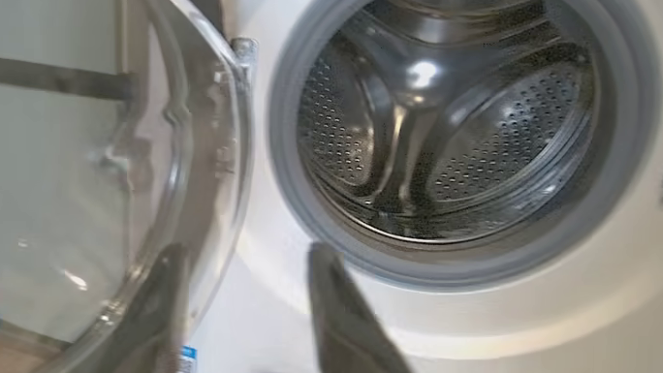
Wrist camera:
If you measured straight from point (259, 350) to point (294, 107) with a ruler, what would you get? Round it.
31 cm
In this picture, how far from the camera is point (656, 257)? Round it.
47 cm
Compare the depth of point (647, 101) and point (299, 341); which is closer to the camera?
Point (647, 101)
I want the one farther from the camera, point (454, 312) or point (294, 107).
Point (454, 312)
